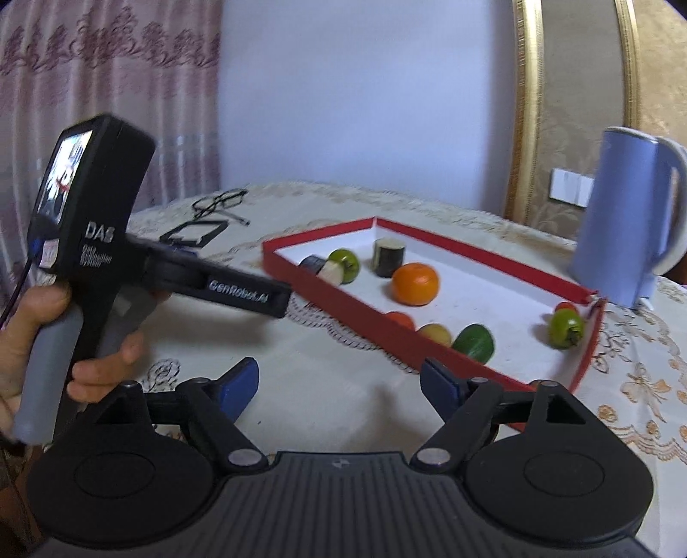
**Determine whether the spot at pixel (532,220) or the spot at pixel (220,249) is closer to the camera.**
spot at pixel (220,249)

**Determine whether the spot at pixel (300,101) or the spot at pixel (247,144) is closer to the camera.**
spot at pixel (300,101)

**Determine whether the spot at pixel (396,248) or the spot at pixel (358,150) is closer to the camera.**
spot at pixel (396,248)

